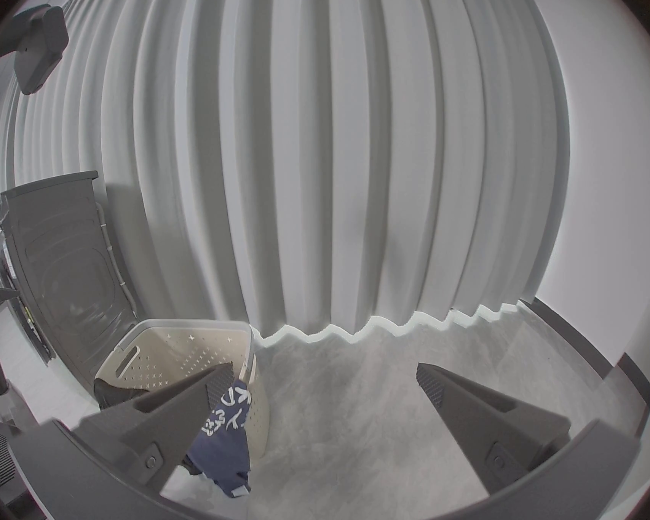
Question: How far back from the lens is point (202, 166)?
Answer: Roughly 57.8 centimetres.

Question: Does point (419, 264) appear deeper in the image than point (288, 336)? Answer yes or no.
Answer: No

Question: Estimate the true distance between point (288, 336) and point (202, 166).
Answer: 79.8 centimetres

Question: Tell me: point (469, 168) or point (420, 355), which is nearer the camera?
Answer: Point (469, 168) sits closer.

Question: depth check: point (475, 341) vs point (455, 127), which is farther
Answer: Point (475, 341) lies farther out.

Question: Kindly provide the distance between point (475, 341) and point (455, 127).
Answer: 94.5 centimetres

